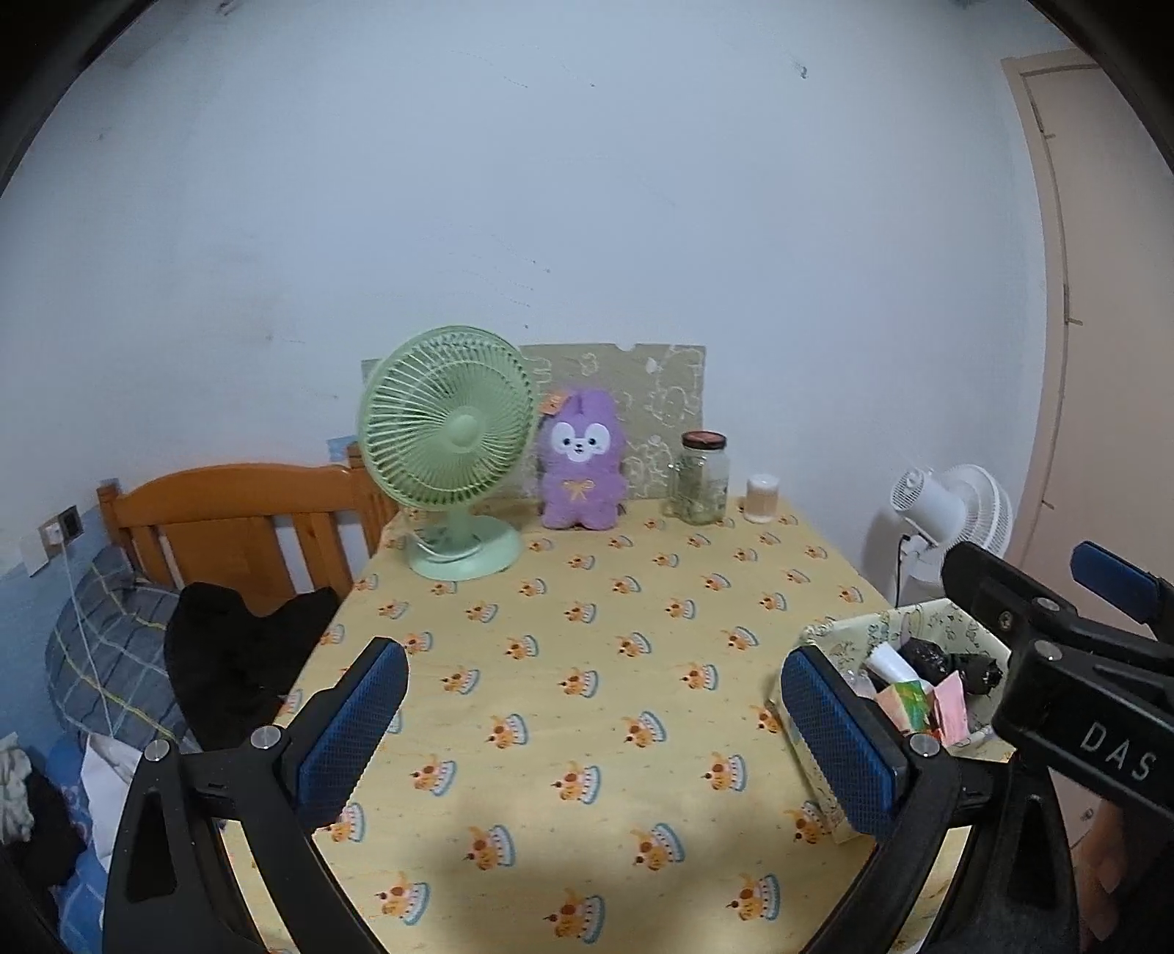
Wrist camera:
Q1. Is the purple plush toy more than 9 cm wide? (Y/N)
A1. Y

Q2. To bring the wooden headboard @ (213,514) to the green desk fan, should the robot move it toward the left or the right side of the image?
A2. right

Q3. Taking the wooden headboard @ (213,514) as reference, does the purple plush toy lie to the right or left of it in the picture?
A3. right

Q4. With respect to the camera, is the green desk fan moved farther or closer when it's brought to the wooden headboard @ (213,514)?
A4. farther

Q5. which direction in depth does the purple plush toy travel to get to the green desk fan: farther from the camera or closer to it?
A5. closer

